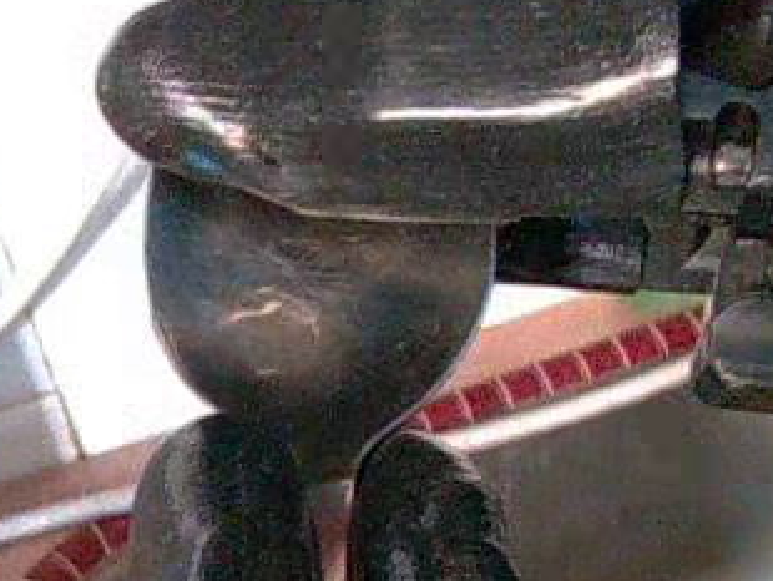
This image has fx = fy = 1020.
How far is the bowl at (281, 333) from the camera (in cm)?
11.3
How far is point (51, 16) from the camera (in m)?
0.425
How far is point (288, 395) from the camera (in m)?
0.111
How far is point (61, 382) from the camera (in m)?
0.478
